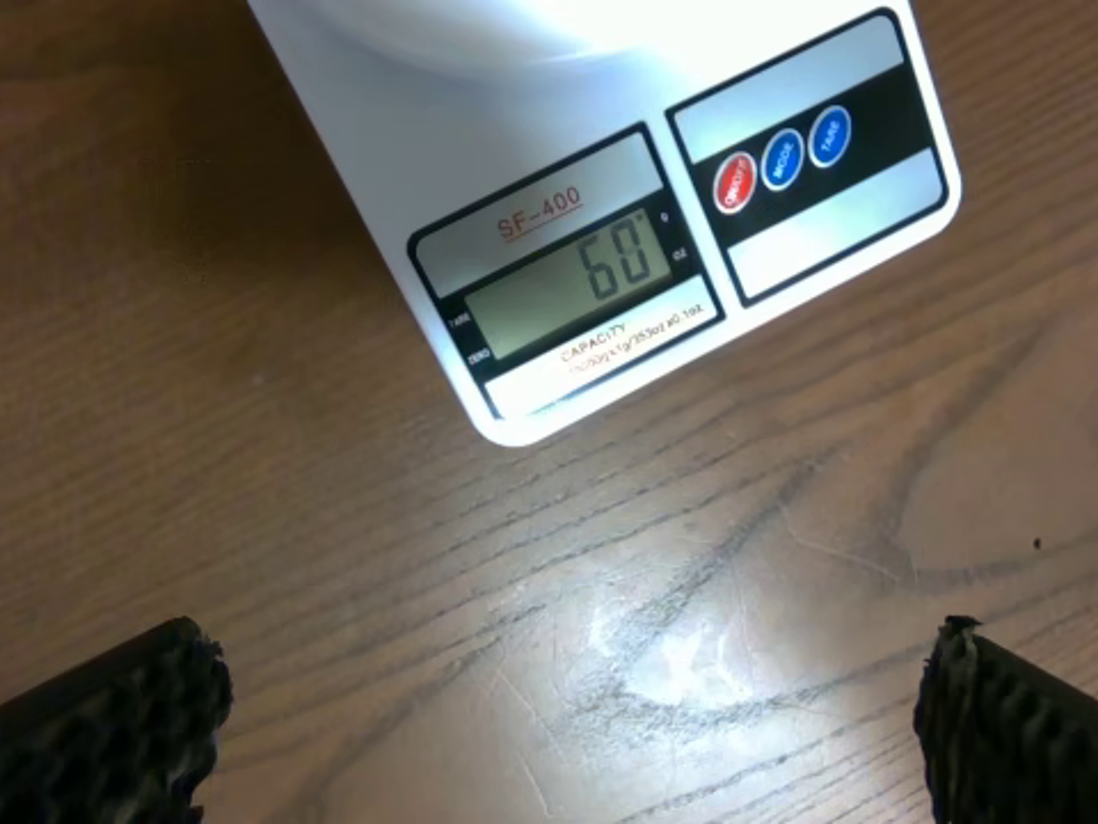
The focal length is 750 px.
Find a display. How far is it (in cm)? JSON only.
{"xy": [605, 271], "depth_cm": 19.2}
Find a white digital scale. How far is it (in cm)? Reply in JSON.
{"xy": [634, 168], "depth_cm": 18.7}
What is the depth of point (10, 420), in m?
0.193
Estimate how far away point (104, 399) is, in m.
0.195
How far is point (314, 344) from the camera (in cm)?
20.2
